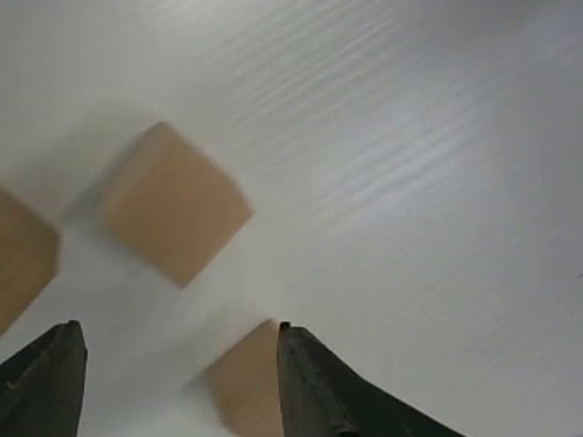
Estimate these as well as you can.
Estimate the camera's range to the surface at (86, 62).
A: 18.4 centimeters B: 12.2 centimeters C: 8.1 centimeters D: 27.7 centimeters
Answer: A: 18.4 centimeters
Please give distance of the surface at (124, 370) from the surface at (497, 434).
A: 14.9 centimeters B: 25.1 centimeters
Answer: A: 14.9 centimeters
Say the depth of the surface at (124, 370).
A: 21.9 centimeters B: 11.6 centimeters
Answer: A: 21.9 centimeters
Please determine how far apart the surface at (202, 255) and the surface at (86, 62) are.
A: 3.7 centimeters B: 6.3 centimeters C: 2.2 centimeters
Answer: B: 6.3 centimeters
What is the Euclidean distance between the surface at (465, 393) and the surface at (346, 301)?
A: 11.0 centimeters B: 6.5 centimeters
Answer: B: 6.5 centimeters
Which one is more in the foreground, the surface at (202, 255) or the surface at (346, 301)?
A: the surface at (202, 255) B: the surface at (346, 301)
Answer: A: the surface at (202, 255)
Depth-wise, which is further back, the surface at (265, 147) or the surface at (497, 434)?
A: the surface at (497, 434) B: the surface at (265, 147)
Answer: A: the surface at (497, 434)
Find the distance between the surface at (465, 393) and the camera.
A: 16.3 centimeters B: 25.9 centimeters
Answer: B: 25.9 centimeters
